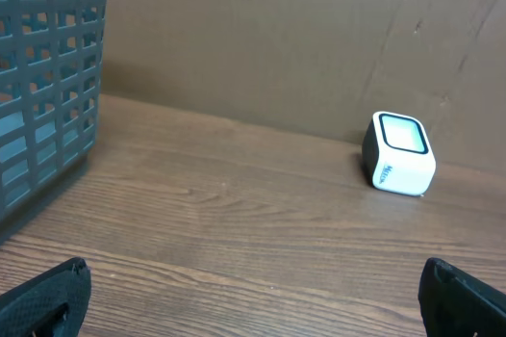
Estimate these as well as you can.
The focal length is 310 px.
Prompt: Which way and how far, on each of its three axes, should the hand travel to reach the basket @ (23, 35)?
(1) 0.161 metres left; 0.058 metres down; 0.167 metres forward
(2) 0.161 metres right; 0.058 metres down; 0.167 metres forward
(3) 0.161 metres right; 0.058 metres up; 0.167 metres forward
(4) 0.161 metres left; 0.058 metres up; 0.167 metres forward
Response: (4) 0.161 metres left; 0.058 metres up; 0.167 metres forward

